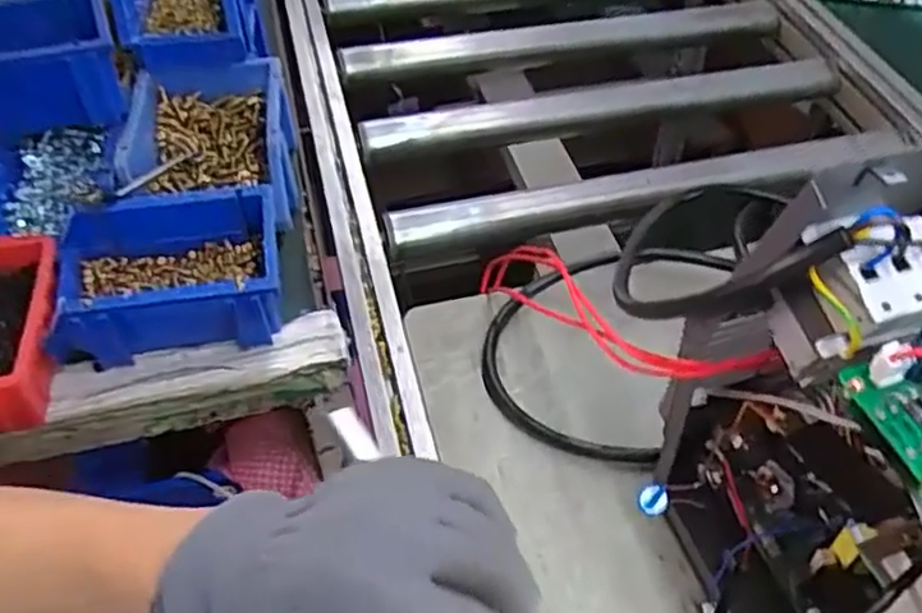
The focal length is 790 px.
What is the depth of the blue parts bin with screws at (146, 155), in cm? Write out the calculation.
Edges: (115, 145), (295, 145)
Actual span ≈ 15.3 cm
Apparent span = 295 - 115 = 180 px
Depth = focal length × actual span / apparent span = 790 × 15.3 / 180 = 67.2 cm
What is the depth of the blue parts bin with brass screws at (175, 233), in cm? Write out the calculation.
Edges: (57, 276), (280, 276)
Actual span ≈ 16.3 cm
Apparent span = 280 - 57 = 223 px
Depth = focal length × actual span / apparent span = 790 × 16.3 / 223 = 57.7 cm
